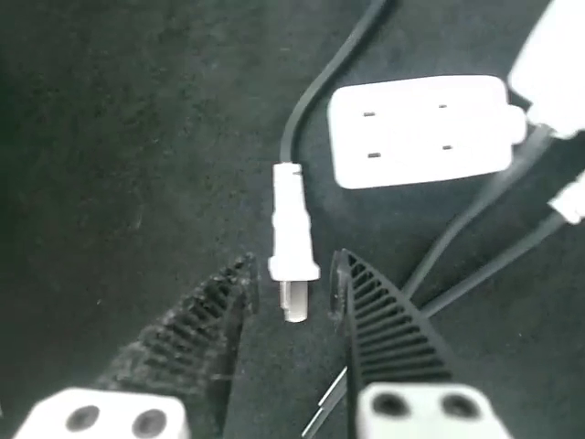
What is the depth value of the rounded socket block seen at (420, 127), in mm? 116 millimeters.
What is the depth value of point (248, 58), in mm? 129 millimeters.
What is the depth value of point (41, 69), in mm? 131 millimeters.
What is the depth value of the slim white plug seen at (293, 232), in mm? 132 millimeters.
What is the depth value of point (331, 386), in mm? 165 millimeters.
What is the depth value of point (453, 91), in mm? 114 millimeters.
